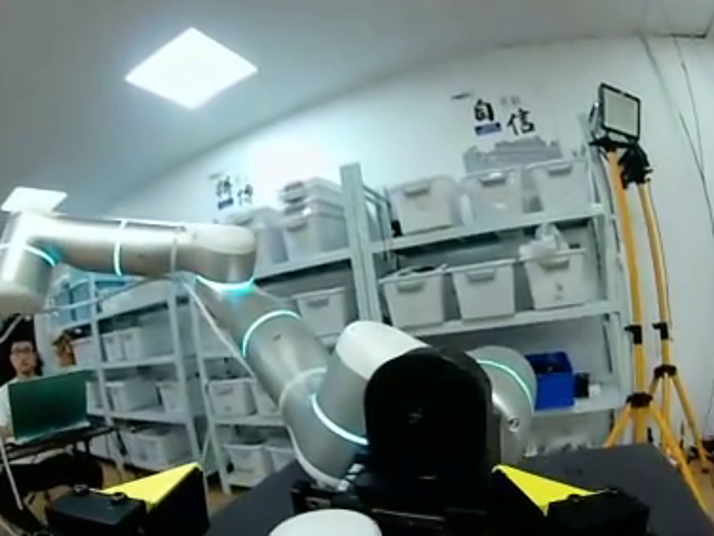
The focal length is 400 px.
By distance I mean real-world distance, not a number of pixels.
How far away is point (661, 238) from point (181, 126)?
3254 millimetres

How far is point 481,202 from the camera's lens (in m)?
1.751

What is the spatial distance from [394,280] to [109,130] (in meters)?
2.438

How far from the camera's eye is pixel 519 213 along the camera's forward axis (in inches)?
66.46

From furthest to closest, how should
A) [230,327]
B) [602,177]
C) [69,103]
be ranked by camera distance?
1. [69,103]
2. [602,177]
3. [230,327]

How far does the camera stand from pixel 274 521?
0.462 m

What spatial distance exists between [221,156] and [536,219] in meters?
2.428

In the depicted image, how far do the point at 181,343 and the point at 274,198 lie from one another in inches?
47.14

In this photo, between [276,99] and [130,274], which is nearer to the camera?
[130,274]

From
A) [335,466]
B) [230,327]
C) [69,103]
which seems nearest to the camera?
[335,466]

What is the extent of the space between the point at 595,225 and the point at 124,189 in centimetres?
395.5

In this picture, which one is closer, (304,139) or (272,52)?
(272,52)

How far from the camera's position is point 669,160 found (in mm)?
1732

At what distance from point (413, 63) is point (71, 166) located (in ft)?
9.459

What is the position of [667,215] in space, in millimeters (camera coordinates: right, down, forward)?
(1711, -375, 1727)

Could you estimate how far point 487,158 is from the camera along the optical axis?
2.225 meters

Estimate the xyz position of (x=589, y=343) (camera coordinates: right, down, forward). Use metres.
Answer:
(1.243, 0.353, 1.850)

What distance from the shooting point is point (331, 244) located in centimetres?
202.6

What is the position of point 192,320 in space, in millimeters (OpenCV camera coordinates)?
(-1057, 310, 2410)

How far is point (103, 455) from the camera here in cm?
279.3

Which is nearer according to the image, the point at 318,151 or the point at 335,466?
the point at 335,466

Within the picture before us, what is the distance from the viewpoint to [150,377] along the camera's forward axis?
2.815m

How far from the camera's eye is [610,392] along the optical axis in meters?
1.493
